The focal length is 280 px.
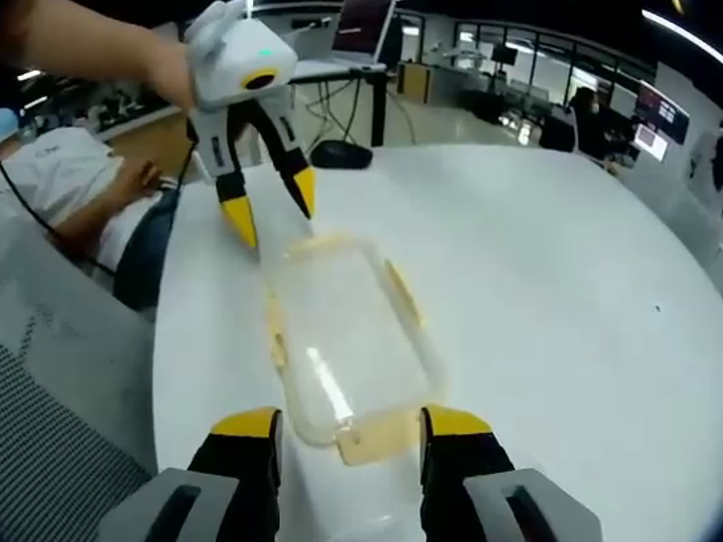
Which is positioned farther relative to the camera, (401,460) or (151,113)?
(151,113)

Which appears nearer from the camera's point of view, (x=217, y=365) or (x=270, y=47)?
(x=270, y=47)

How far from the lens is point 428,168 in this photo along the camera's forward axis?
440 millimetres

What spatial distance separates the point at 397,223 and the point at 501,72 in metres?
5.022

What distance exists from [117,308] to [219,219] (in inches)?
6.83

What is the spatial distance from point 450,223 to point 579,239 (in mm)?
227

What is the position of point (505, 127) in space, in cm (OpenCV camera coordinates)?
(230.7, -228.4, 363.7)

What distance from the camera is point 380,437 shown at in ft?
0.519

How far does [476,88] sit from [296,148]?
16.259 ft

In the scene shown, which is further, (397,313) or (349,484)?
(397,313)

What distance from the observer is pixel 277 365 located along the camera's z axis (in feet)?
0.622

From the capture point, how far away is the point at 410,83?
151.08 inches

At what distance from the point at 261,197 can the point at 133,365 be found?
0.262m

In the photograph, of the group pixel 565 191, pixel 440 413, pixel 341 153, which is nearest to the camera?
pixel 440 413

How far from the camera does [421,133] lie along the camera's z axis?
112.08 inches

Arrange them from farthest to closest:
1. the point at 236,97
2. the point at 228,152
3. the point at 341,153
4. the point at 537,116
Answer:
the point at 537,116
the point at 341,153
the point at 228,152
the point at 236,97

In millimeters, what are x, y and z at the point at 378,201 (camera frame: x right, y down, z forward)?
(22, -88, 351)

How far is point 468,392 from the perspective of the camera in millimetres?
182

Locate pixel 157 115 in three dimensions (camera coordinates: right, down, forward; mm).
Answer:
(-1201, -947, 1160)

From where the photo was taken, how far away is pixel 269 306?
0.744 ft

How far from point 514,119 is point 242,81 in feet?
15.869

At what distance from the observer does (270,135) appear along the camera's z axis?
23.0 cm

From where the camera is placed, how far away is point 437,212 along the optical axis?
1.119ft
